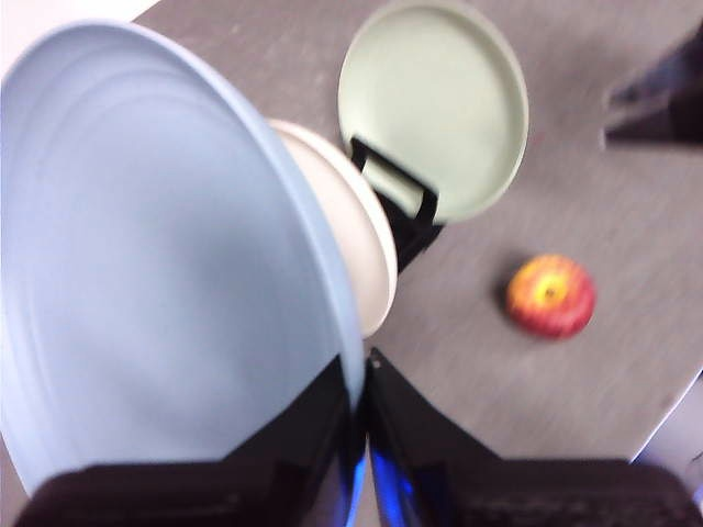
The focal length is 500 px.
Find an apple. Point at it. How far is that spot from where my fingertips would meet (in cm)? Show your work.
Where the fingertips would meet: at (359, 364), depth ≈ 13.3 cm
Apple: at (550, 301), depth ≈ 41.6 cm
Forward = object depth - fingertip depth = 41.6 - 13.3 = 28.3 cm
Right of the fingertips ≈ 15.9 cm
Down from the fingertips ≈ 0.4 cm
Total distance = sqrt(forward^2 + right^2 + down^2) = sqrt(28.3^2 + 15.9^2 + 0.4^2) = 32.5 cm
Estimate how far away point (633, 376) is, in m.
0.441
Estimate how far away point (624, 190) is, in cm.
51.5
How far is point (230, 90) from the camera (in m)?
0.130
